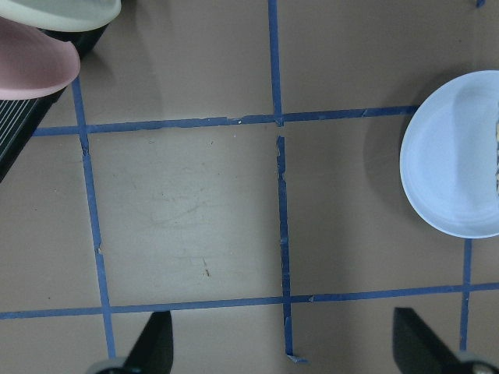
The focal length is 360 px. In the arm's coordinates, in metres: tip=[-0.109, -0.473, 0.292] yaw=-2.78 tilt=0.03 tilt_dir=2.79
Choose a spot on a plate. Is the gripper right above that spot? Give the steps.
Plate: pixel (449, 144)
Where the gripper would land: (258, 202)
Error right in the image ≈ 0.239 m
Error up in the image ≈ 0.069 m
Image right, in the arm's axes = (cos(yaw), sin(yaw)) = (cos(-2.78), sin(-2.78)) = (-0.935, -0.354)
Image up, in the arm's axes = (-sin(yaw), cos(yaw)) = (0.354, -0.935)
Move = error right × image right + error up × image up = 0.239 × (-0.935, -0.354) + 0.069 × (0.354, -0.935) = (-0.199, -0.149) m
Target = tip + move = (-0.109, -0.473) + (-0.199, -0.149) = (-0.308, -0.622) m
Distance to move = √((-0.199)² + (-0.149)²) = 0.249 m
Lined up (within 0.02 m)? 0.249 ≥ 0.02, so no
